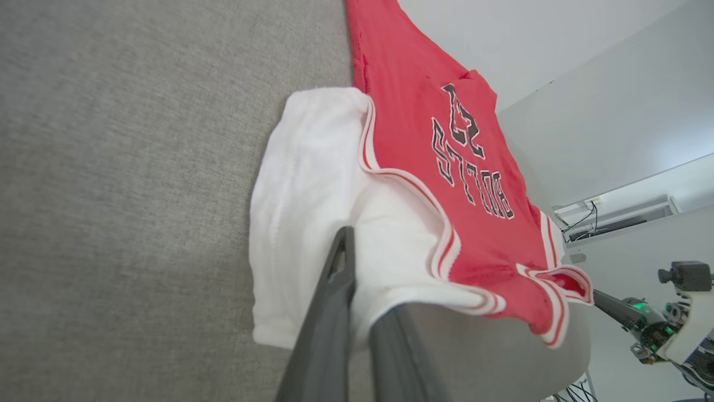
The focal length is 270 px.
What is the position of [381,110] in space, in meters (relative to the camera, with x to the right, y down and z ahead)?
(0.020, -0.059, 0.204)

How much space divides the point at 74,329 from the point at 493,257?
259 mm

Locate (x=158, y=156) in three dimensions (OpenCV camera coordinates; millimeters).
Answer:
(-83, -14, 115)

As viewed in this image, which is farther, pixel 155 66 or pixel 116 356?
pixel 155 66

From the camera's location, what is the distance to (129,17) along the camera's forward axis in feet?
0.410

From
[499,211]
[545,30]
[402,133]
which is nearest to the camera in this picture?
[402,133]

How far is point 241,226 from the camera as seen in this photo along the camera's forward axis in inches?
5.01

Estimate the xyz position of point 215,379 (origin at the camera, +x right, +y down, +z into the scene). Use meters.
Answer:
(-0.056, 0.077, 0.107)

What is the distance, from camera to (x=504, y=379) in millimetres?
226

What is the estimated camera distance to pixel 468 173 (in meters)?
0.268

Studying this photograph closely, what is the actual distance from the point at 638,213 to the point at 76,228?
177.5 centimetres

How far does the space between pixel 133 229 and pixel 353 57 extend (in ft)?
0.629

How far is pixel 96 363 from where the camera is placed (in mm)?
87

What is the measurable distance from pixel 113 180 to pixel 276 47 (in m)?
0.121

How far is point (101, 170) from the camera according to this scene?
102mm

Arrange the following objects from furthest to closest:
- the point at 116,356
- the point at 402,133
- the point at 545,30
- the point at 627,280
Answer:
the point at 627,280, the point at 545,30, the point at 402,133, the point at 116,356

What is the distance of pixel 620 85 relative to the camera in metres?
0.725

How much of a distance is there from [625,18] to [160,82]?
866 millimetres

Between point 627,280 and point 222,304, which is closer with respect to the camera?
point 222,304

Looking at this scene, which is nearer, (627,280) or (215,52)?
(215,52)

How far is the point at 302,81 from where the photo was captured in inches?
6.97

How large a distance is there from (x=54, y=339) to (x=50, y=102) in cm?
8.5

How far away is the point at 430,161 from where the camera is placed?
0.229 m
